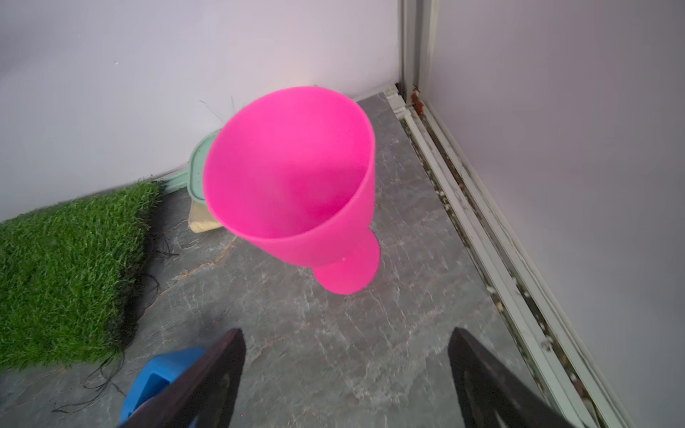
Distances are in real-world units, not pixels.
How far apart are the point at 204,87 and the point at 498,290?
39.2cm

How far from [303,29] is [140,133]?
0.840 ft

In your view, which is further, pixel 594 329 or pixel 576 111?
pixel 594 329

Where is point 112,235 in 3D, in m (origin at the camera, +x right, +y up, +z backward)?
(-0.271, -0.029, -0.280)

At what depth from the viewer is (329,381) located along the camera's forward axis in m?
0.215

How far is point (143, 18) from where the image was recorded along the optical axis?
0.784ft

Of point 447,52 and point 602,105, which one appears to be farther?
point 447,52

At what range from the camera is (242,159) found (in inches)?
5.54

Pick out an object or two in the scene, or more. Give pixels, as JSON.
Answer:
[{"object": "pink goblet", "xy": [293, 185]}]

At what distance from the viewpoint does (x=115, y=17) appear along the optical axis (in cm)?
23.3

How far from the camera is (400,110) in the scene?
0.329 m

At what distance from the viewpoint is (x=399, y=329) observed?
0.220m

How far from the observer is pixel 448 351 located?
9.9 cm

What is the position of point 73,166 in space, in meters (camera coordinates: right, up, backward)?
(-0.380, 0.054, -0.336)

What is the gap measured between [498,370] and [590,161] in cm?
16.5

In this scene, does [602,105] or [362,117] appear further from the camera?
[602,105]

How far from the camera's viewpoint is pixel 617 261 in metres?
0.163

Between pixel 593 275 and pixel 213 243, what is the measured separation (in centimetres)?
37.3
